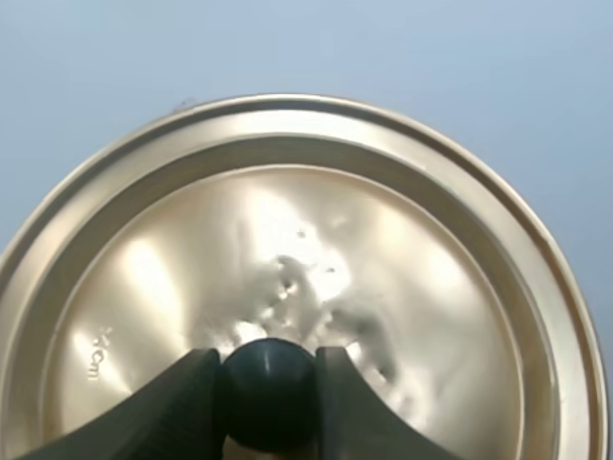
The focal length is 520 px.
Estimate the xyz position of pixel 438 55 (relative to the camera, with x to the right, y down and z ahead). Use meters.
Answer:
(0.094, -0.123, 0.367)

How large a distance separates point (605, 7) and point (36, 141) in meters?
0.41

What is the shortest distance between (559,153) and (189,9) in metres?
0.28

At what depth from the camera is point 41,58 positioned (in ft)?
1.23

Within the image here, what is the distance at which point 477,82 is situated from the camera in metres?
0.37

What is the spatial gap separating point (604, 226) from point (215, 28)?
1.057 feet

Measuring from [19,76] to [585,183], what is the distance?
41.7 centimetres

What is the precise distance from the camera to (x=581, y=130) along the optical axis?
0.37m

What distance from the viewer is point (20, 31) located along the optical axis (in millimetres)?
379

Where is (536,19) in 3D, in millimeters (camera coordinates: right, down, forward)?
(164, -150, 366)

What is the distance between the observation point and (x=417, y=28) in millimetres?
365

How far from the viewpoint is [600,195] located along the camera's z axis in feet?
1.25

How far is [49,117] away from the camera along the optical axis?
0.37 m

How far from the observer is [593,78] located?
1.212 feet
